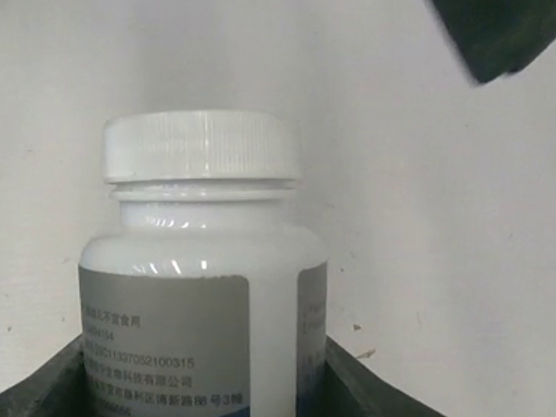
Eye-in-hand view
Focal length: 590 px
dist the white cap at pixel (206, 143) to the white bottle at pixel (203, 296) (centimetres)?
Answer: 2.6
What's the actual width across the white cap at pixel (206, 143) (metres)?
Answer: 0.011
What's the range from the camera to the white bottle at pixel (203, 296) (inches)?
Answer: 3.9
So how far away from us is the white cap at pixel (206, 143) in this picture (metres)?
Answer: 0.100
